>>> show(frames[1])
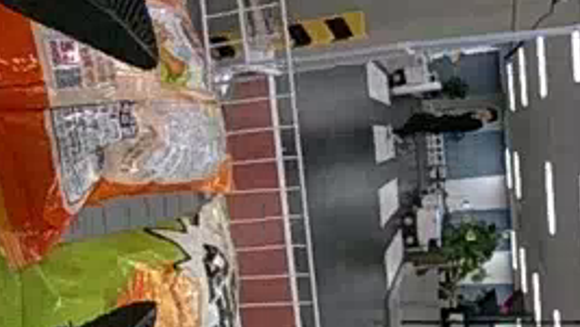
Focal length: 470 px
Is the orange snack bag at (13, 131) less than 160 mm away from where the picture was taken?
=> no
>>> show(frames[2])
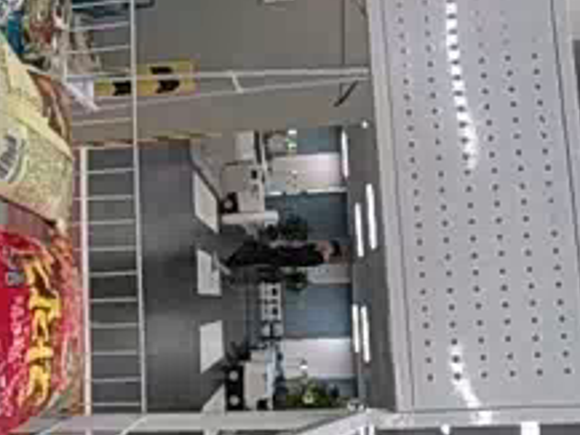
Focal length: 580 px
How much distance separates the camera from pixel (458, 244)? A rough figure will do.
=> Approximately 588 mm.
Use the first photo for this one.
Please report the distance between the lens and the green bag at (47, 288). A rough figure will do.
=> Depth: 222 mm.
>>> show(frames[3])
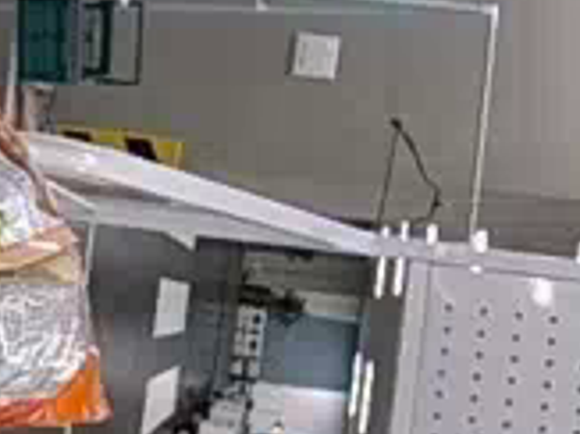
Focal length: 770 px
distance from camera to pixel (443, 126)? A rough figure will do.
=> Looks like 2249 mm.
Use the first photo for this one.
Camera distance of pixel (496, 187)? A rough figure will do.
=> It's 10523 mm away.
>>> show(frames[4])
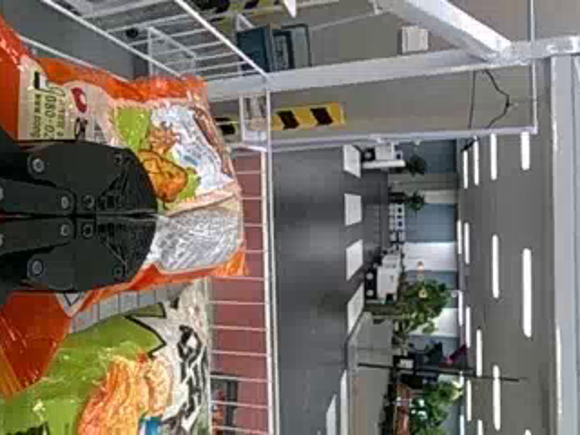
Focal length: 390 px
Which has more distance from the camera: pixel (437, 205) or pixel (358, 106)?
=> That would be pixel (437, 205).
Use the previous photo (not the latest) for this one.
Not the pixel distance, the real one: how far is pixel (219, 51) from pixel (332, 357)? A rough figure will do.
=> Somewhere around 9537 mm.
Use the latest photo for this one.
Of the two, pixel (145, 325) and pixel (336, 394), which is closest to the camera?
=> Pixel (145, 325), I think.
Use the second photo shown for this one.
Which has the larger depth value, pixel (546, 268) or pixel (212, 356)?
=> Pixel (212, 356) is more distant.
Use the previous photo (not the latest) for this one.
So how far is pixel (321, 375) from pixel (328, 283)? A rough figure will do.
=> Roughly 1567 mm.
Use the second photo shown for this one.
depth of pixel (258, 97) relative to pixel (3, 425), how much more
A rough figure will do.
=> Pixel (258, 97) is 2217 mm farther back.
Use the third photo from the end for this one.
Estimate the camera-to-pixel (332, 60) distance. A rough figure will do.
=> Somewhere near 2300 mm.
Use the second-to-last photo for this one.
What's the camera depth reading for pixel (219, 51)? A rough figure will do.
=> The depth is 2285 mm.
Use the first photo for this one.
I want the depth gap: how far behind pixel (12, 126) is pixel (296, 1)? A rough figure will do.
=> Estimated 1875 mm.
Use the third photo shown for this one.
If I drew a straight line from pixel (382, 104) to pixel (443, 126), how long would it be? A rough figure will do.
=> About 177 mm, straight-line.
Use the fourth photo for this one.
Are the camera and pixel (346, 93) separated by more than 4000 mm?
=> no
